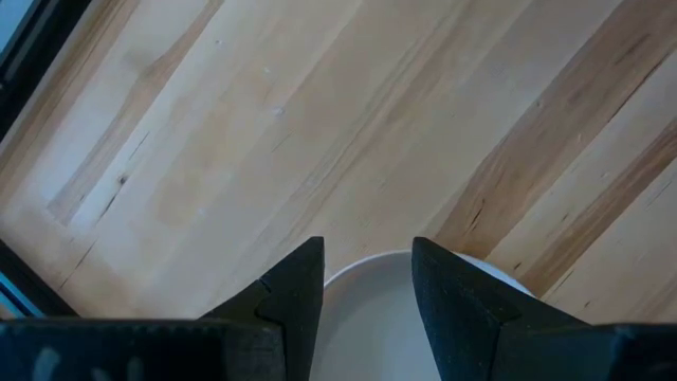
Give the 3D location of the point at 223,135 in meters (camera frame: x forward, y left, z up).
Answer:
(0.262, 0.090, 0.044)

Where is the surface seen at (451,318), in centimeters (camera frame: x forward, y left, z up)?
(7.7, -2.5, -2.8)

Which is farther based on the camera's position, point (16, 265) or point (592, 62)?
point (16, 265)

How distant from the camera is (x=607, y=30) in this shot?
0.716 feet

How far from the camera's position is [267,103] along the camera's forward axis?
25.5 cm

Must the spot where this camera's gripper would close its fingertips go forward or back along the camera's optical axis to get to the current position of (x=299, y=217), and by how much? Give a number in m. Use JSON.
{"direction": "forward", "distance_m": 0.145}

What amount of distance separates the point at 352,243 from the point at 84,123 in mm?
242

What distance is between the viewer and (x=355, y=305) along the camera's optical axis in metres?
0.250

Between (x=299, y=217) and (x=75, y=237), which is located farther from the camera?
(x=75, y=237)

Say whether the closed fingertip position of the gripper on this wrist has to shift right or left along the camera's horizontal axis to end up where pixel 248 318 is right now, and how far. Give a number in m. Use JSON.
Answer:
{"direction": "left", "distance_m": 0.026}

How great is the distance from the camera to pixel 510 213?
231 mm

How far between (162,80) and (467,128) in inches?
9.20

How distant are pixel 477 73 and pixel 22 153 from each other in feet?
1.224

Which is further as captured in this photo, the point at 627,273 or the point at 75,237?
the point at 75,237

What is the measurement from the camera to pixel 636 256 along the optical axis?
22.0cm

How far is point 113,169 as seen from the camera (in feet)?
0.910

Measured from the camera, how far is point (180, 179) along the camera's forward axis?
10.57 inches

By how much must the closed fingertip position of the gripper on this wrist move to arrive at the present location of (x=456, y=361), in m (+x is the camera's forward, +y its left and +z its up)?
(-0.034, -0.016, -0.018)

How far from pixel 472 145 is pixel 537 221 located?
0.220 feet

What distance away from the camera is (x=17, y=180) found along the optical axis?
29.2 cm

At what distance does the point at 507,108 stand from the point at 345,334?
0.643 ft

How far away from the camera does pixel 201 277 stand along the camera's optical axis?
0.880 feet

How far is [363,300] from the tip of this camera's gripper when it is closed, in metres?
0.151

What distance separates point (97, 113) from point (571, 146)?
35.7 cm

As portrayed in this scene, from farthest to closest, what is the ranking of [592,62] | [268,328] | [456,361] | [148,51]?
[148,51]
[592,62]
[456,361]
[268,328]

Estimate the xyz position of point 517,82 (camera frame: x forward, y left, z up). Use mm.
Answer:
(228, -119, 75)

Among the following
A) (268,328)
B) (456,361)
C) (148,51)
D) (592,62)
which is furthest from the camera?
(148,51)
